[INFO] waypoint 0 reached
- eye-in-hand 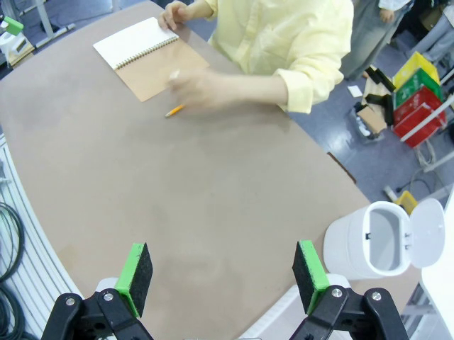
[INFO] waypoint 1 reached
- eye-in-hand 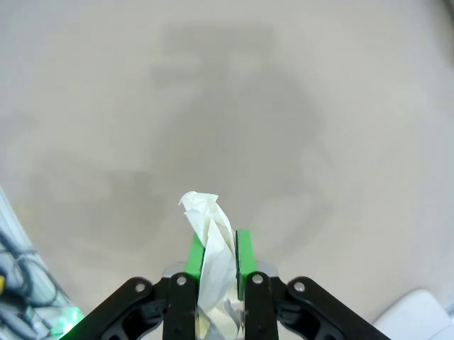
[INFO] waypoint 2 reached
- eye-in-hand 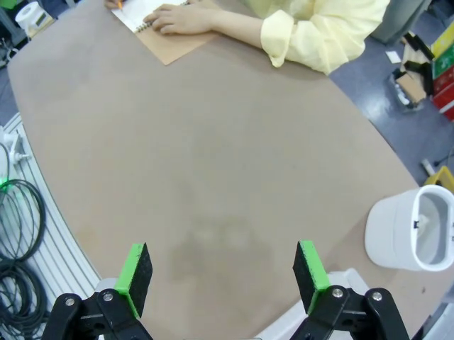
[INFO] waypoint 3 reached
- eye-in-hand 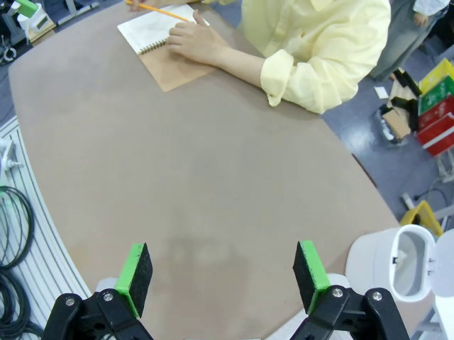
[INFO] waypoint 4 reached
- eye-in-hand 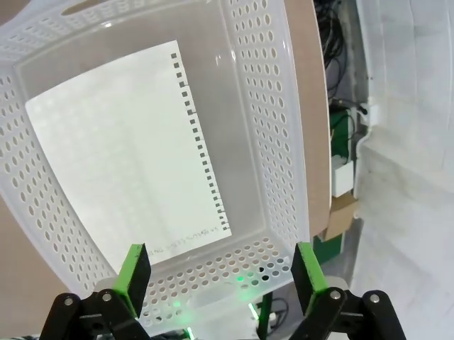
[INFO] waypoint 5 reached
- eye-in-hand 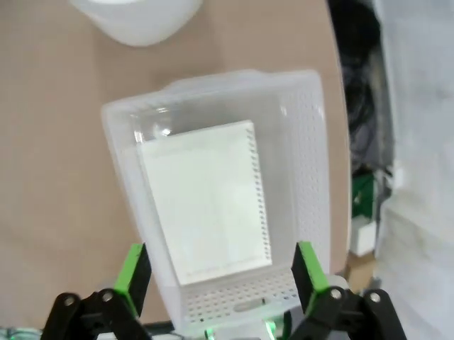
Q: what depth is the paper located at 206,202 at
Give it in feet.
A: Its depth is about 1.1 ft.
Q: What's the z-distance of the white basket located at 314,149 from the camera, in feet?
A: I'd say 0.9 ft.
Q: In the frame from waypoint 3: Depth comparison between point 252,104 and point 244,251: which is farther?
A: Point 252,104 is more distant.
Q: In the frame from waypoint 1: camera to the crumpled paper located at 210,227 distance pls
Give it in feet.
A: About 0.4 ft from the camera.
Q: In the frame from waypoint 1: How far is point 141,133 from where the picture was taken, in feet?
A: It's about 0.6 ft away.
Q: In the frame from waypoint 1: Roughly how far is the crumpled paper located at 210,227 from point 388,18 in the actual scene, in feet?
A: Roughly 0.7 ft in a straight line.
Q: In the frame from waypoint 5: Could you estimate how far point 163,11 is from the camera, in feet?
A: Roughly 0.6 ft from the viewpoint.
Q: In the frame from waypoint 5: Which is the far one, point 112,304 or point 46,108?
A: Point 46,108 sits farther back.
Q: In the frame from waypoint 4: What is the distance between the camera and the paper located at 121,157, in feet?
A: Roughly 0.7 ft from the viewpoint.
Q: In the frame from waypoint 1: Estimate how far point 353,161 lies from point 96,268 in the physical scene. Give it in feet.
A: My estimate is 0.9 ft.
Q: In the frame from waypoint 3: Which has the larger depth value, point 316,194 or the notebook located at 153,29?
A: The notebook located at 153,29 is further.
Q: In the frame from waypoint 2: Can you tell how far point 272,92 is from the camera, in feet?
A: Depth: 1.6 ft.
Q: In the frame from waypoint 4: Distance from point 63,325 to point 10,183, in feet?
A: I'd say 0.4 ft.
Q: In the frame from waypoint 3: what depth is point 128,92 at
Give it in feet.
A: Looks like 1.7 ft.
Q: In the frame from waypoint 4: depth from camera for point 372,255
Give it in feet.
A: It's about 4.8 ft away.
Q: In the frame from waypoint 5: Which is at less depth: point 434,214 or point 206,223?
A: point 206,223
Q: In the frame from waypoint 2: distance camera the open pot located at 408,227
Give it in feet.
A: It's about 1.0 ft away.
